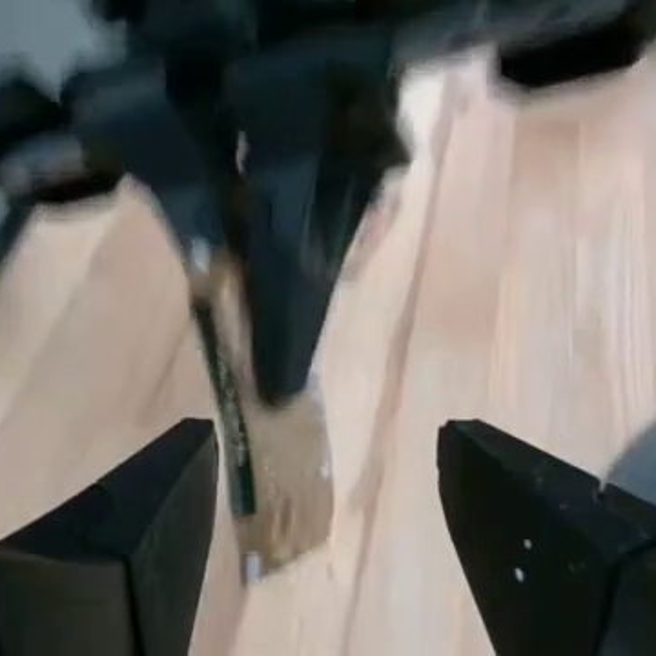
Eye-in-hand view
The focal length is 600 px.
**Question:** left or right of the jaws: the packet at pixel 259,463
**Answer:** Confirmed: left.

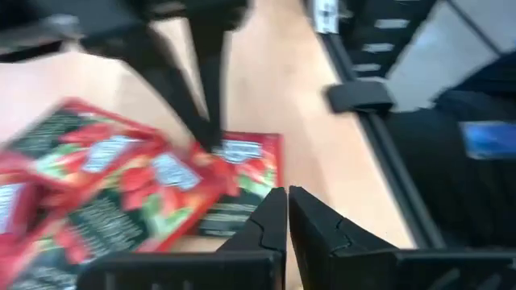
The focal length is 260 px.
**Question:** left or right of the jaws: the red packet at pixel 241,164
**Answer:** Confirmed: left.

